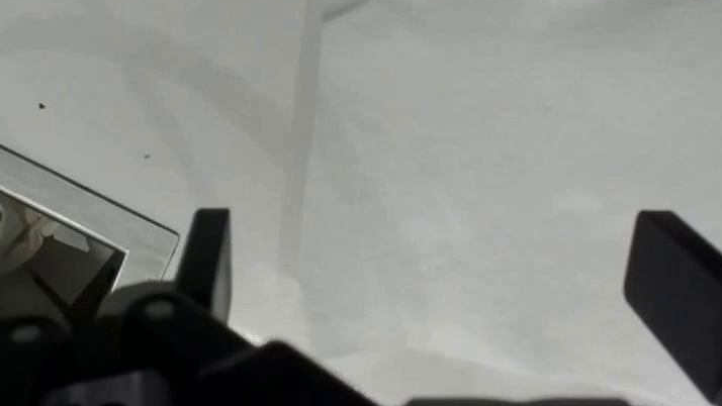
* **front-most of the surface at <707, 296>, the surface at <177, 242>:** the surface at <707, 296>
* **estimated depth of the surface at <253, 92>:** 28.9 centimeters
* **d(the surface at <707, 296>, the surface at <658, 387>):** 17.6 centimeters
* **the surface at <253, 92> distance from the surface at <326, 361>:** 11.5 centimeters
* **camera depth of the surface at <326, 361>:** 31.1 centimeters
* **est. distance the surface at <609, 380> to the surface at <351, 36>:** 16.5 centimeters
